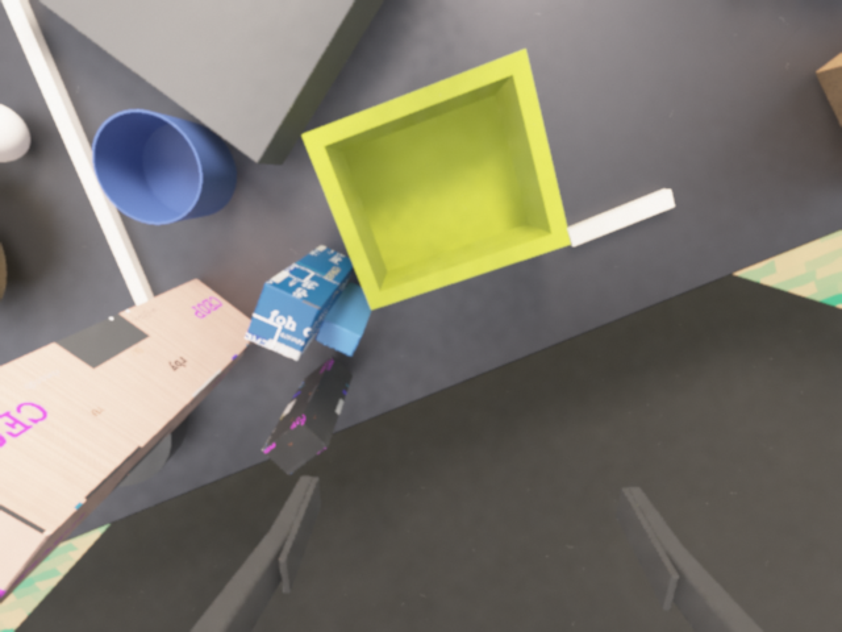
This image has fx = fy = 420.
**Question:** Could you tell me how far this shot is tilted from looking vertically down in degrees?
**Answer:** 18

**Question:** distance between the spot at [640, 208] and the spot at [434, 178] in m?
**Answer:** 0.139

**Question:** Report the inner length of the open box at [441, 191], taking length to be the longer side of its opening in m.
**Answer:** 0.102

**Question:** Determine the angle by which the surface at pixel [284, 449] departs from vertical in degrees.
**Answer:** 90

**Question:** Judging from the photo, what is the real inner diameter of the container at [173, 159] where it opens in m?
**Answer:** 0.059

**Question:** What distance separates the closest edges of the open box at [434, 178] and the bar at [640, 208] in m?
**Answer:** 0.017

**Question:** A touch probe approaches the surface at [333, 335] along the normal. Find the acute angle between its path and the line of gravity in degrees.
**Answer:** 0

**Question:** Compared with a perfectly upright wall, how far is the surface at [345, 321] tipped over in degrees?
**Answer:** 1

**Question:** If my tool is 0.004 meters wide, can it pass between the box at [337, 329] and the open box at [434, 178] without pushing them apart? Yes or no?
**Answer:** Yes

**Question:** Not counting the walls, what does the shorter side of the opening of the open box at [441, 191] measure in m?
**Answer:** 0.083

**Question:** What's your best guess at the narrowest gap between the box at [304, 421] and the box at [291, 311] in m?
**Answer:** 0.047

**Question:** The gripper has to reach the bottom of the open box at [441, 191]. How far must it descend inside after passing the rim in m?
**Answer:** 0.056

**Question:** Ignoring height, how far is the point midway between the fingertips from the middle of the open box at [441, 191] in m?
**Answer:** 0.099

